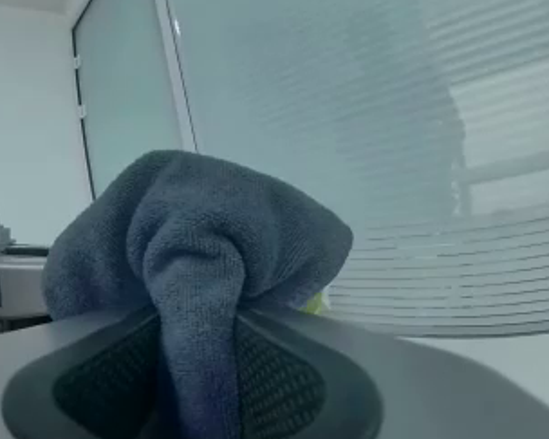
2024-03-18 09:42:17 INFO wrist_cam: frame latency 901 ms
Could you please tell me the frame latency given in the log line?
The frame latency in the log line is 901 ms.

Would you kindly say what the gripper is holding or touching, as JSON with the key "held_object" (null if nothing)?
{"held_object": "blue-grey cloth"}

distance from camera to the cloth at 194,261? I need it in cm. No need to be exact.
about 9 cm

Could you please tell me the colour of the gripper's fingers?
Black or dark grey

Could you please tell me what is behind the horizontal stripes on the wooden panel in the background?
The striped panel is glass, not wood.

